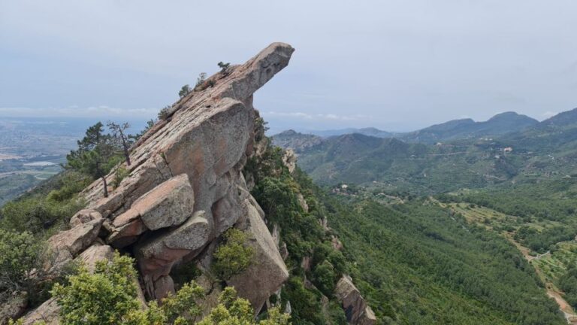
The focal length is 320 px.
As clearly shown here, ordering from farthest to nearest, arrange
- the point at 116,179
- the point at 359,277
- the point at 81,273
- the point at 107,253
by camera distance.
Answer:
the point at 359,277 → the point at 116,179 → the point at 107,253 → the point at 81,273

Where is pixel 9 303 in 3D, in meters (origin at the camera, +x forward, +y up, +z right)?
(19.25, -8.55, -16.94)

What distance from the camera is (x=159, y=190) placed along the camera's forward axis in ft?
91.2

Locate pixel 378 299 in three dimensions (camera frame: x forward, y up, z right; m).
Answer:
(62.03, -26.67, 17.56)

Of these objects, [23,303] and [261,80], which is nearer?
[23,303]

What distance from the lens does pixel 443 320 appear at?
70.7m

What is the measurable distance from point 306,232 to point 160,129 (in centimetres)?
2976

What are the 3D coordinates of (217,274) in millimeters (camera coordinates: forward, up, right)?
(30891, -10866, -6915)

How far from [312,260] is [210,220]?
25353 mm

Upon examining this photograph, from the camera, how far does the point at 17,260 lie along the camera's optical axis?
64.1ft

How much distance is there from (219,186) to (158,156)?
7.15m

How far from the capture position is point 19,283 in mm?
20203

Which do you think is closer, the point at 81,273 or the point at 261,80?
the point at 81,273

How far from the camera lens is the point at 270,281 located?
32.3m

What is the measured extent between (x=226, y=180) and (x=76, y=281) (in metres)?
21.4

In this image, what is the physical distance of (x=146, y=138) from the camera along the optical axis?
50531mm

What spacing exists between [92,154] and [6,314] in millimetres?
25424

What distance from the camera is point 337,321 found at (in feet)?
141

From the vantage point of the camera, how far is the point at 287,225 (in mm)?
52406

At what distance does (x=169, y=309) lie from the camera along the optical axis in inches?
797

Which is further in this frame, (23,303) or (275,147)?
(275,147)

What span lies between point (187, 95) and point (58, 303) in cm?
4754

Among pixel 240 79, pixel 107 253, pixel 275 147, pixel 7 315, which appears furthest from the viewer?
pixel 275 147
